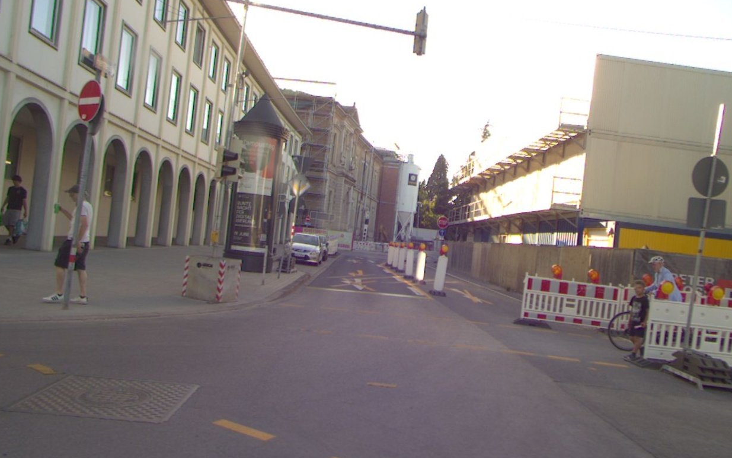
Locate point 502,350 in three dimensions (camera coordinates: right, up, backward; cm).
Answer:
(208, -177, -875)

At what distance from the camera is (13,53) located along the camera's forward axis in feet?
46.0

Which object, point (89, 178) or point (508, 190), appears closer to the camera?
point (89, 178)

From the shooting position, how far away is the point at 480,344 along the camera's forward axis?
907 centimetres

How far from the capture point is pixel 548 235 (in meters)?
24.2

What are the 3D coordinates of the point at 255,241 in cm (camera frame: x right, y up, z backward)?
(-332, -36, -1803)

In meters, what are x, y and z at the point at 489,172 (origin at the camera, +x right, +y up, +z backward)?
(7.49, 3.27, -34.83)

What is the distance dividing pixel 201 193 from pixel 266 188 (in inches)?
594

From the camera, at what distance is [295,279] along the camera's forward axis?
16963mm

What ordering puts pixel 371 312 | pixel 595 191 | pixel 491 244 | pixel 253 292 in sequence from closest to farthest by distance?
pixel 371 312 → pixel 253 292 → pixel 595 191 → pixel 491 244

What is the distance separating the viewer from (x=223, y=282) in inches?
432

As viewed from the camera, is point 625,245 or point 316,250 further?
point 316,250

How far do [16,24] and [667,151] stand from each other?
20334 mm

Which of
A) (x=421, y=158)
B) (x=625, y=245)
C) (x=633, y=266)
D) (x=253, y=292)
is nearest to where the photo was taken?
(x=253, y=292)

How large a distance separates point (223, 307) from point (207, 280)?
2.33 ft

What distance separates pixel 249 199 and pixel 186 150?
1172 cm

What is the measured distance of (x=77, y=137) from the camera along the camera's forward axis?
75.2 feet

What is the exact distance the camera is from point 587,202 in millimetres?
20790

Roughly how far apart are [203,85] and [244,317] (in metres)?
22.4

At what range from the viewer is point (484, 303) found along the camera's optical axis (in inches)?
658

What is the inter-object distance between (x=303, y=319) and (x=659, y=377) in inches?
221

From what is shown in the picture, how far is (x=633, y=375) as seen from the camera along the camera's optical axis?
26.2 ft

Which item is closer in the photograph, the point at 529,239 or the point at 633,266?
the point at 633,266
